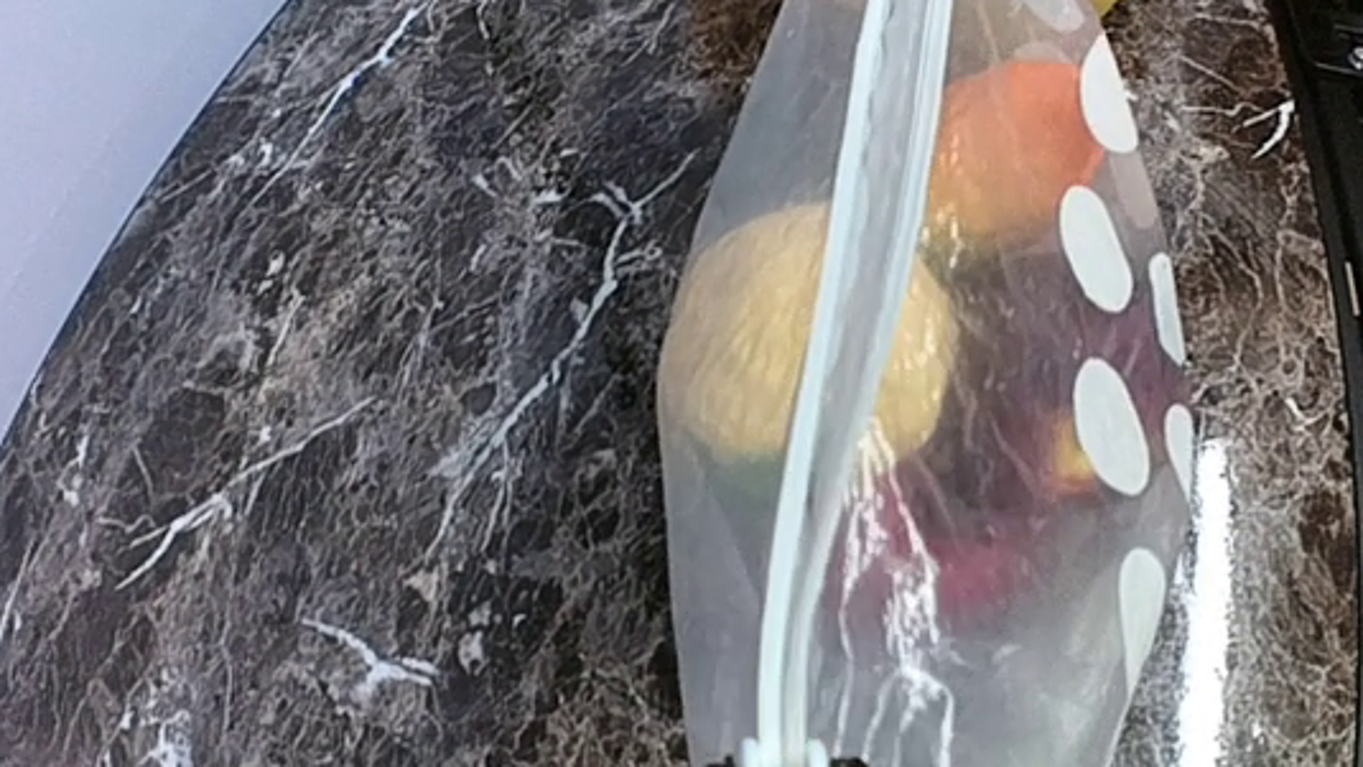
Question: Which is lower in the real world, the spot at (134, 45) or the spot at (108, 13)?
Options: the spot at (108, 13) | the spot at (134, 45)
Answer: the spot at (134, 45)

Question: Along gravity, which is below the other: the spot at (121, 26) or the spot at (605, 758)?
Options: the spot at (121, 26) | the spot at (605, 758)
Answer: the spot at (605, 758)

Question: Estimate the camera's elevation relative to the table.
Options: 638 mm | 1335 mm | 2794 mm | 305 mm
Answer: 305 mm

